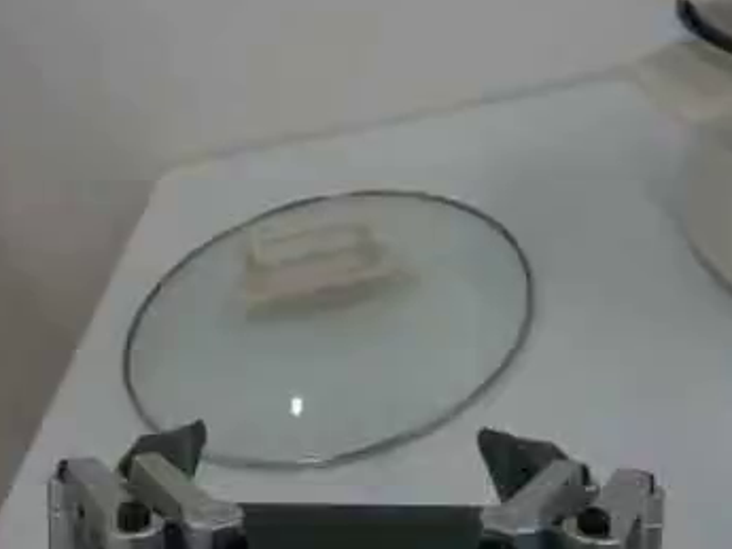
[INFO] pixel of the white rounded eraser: Can't see any white rounded eraser
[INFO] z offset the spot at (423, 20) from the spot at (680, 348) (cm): 25.7
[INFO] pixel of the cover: (329, 325)
